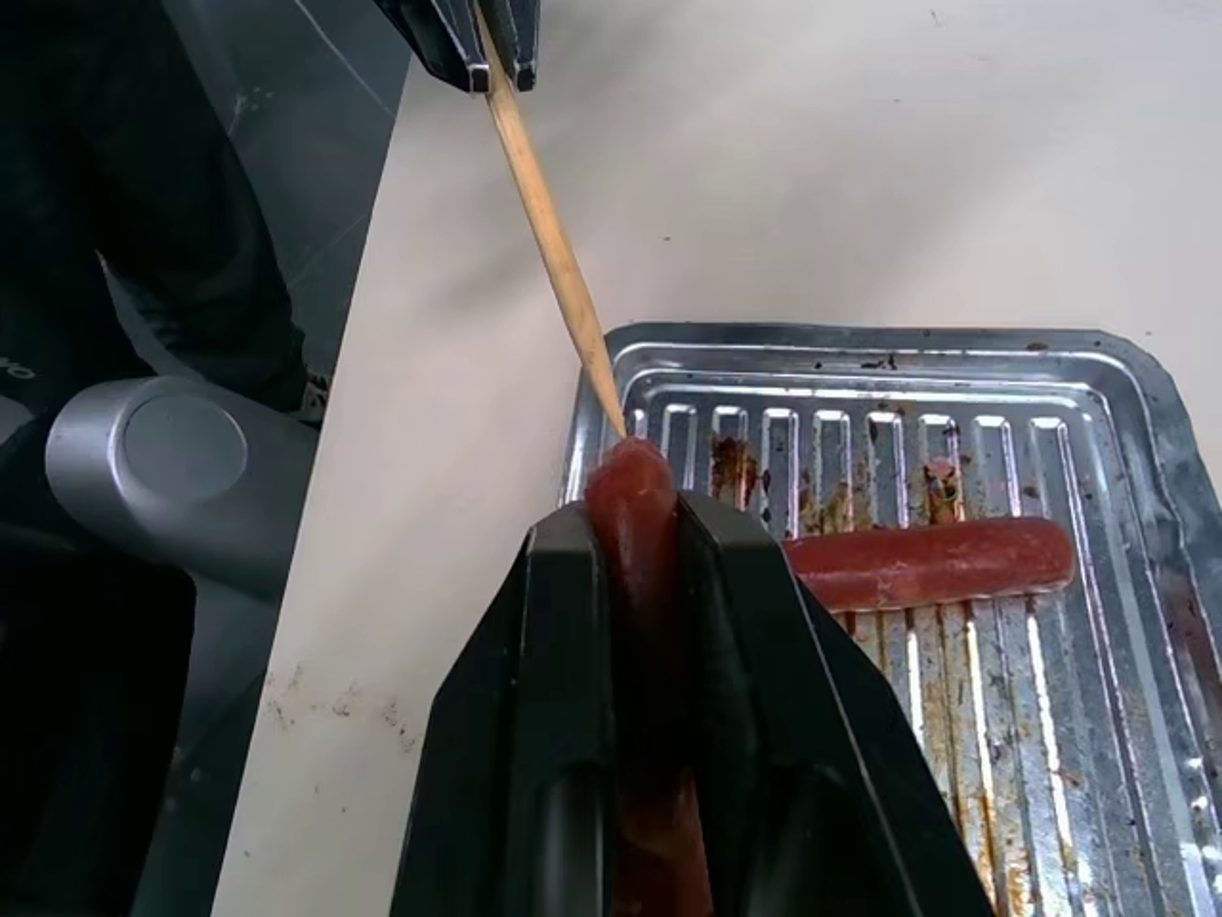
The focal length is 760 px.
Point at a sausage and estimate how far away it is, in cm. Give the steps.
Pixel: (982, 558)
Edges: (926, 528), (934, 602)
Size in pixels = sqrt((934 - 926)**2 + (602 - 528)**2) = 74 px
Real size ~ 1.6 cm
Distance = focal length * real size / size in pixels = 760 * 1.6 / 74 = 16.4 cm
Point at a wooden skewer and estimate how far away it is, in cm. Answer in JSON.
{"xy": [562, 266], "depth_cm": 13.3}
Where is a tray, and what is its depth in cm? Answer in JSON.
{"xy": [1066, 711], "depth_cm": 15.5}
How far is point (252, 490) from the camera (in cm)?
36.9
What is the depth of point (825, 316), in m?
0.213
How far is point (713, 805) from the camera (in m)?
0.066
